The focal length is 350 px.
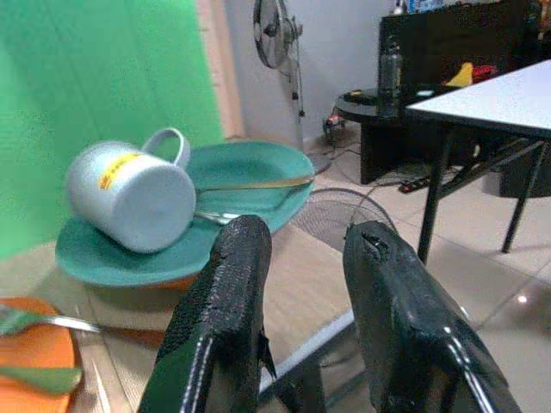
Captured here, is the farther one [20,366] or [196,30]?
[196,30]

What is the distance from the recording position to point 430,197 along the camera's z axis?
848mm

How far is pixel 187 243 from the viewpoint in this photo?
276 mm

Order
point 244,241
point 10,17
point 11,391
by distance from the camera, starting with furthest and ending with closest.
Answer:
point 10,17 → point 11,391 → point 244,241

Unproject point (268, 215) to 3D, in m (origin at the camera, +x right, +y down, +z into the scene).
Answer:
(-0.009, 0.007, 0.286)

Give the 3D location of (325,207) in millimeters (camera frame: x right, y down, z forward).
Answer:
(114, 1, 860)

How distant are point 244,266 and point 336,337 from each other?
22.0cm

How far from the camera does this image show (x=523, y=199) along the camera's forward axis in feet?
3.68

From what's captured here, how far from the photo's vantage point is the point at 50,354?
260 mm

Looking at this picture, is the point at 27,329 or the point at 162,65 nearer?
the point at 27,329

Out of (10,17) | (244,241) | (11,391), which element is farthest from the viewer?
(10,17)

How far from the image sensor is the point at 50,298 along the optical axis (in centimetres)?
32.4

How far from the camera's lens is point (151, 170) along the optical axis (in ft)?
0.80

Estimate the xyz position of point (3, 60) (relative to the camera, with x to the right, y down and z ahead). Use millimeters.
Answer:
(-271, -144, 341)

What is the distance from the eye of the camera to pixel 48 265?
1.223 feet

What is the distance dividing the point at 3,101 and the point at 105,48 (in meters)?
0.12

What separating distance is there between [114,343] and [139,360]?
0.03 metres

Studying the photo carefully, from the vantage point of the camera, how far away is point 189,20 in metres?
0.42

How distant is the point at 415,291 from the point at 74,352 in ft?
0.94

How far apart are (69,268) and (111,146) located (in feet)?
0.35

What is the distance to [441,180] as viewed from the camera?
0.82 meters

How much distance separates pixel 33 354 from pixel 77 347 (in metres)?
0.03
